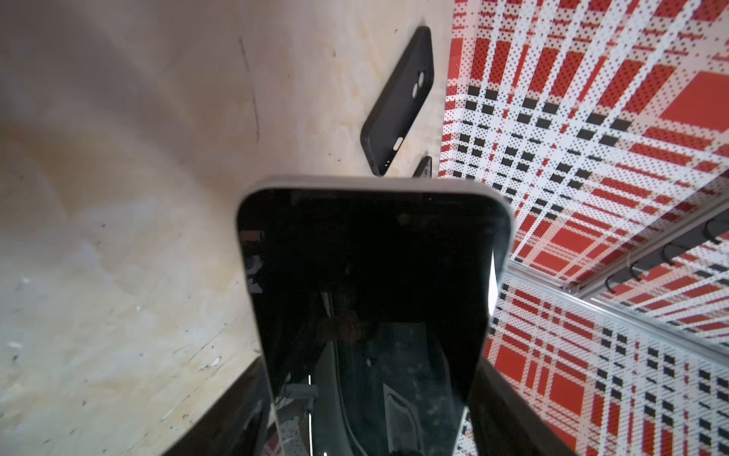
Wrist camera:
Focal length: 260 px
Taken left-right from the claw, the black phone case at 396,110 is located 3.4 cm right.
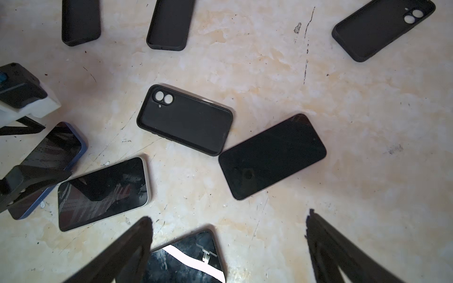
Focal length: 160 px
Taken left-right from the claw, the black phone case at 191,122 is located 5.9 cm left.
